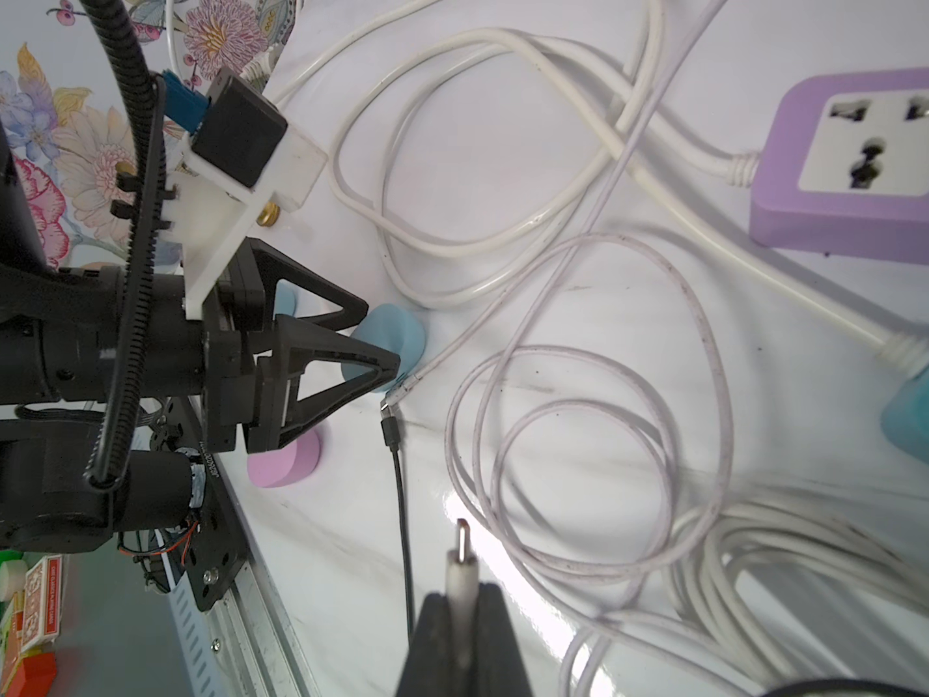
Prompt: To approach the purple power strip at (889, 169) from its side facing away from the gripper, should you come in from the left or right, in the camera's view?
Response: Right

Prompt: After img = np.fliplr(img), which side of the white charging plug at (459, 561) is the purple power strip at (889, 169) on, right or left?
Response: Left

